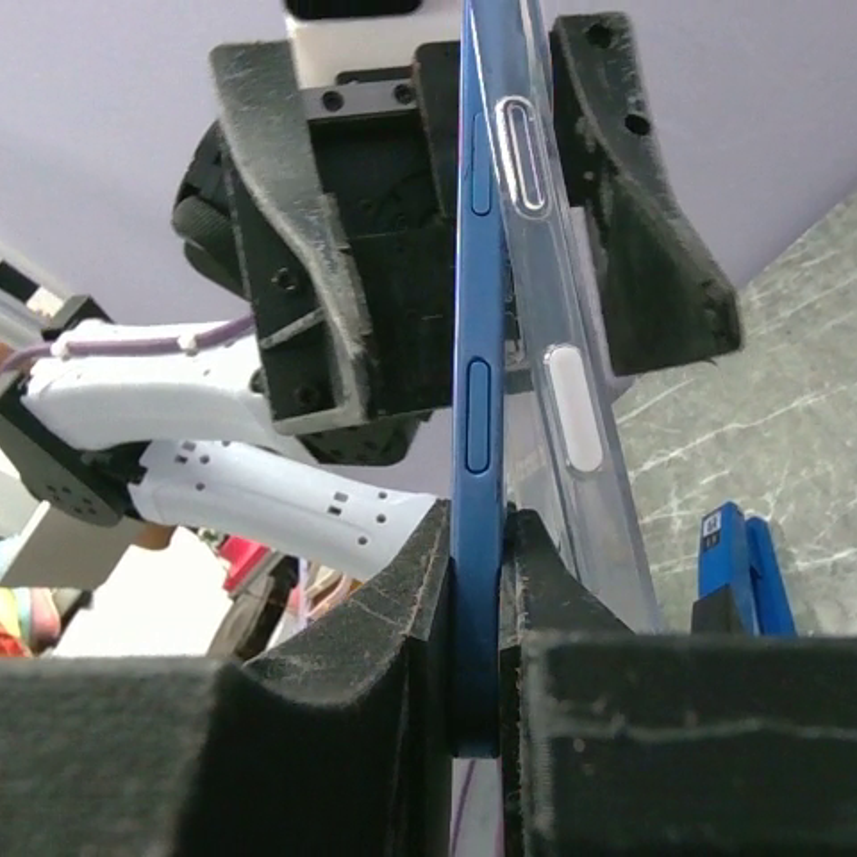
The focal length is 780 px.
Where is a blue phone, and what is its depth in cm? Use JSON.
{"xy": [482, 275], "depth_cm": 12.0}
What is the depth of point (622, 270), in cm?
19.2
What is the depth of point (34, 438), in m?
0.434
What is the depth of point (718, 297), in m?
0.148
